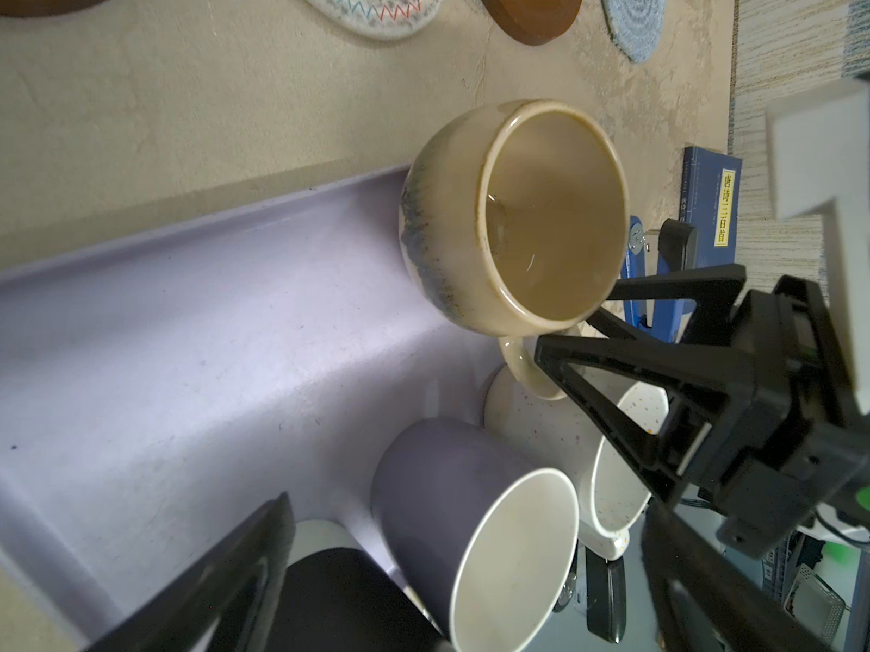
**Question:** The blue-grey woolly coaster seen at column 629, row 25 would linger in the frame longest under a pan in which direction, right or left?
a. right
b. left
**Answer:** a

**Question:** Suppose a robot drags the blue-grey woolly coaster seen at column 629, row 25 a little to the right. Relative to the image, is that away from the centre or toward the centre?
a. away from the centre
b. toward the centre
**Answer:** a

